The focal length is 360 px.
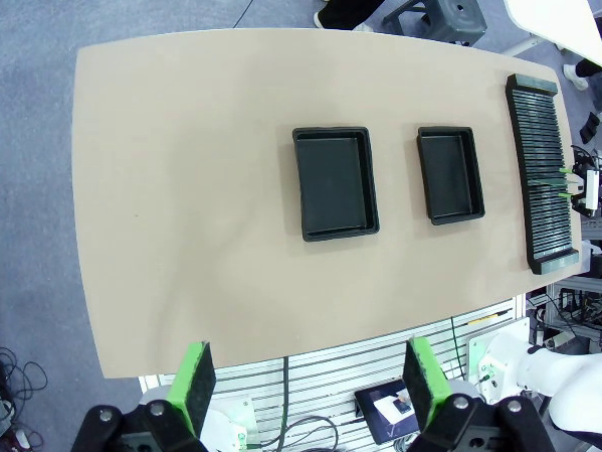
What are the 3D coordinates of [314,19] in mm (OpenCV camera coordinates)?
(57, -981, 1531)

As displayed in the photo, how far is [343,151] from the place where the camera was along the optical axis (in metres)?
0.640

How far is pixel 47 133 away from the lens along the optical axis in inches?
49.33

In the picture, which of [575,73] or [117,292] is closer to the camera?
[117,292]

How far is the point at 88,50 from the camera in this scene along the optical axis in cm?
52.6

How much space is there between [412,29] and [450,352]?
5.135 feet

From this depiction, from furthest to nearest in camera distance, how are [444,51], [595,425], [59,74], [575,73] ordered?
[575,73] → [59,74] → [444,51] → [595,425]

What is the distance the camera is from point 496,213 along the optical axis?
0.729 meters

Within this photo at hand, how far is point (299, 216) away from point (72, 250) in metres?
1.164

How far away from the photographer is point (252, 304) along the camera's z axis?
23.69 inches

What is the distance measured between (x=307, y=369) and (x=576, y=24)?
1416mm

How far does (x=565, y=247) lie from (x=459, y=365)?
42.6 centimetres

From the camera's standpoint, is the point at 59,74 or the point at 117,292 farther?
the point at 59,74

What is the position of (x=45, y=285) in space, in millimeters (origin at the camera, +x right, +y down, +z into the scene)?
(-1091, 244, 1259)

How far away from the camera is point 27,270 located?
1237 millimetres

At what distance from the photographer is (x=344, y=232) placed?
614 millimetres

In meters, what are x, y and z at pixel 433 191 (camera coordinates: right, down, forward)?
(0.264, -0.069, 0.686)

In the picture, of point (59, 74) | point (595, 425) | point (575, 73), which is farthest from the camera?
point (575, 73)

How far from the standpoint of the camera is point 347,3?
1263 millimetres

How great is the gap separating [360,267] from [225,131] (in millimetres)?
337

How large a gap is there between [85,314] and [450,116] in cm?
148.9

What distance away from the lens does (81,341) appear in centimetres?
129.7

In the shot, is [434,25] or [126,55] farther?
[434,25]
